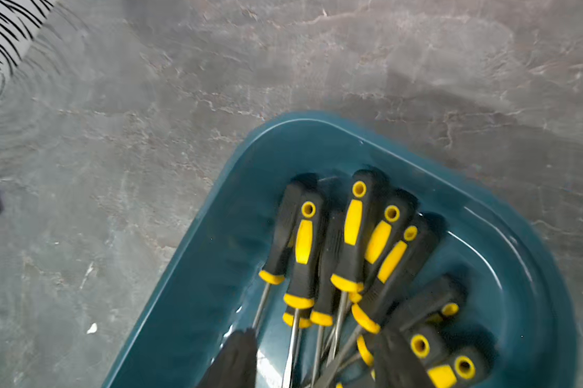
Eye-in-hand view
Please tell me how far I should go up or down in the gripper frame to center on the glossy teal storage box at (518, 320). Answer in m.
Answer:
down by 0.053
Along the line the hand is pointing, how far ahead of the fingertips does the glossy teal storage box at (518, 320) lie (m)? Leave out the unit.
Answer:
0.050
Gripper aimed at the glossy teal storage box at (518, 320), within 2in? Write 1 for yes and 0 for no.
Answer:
0
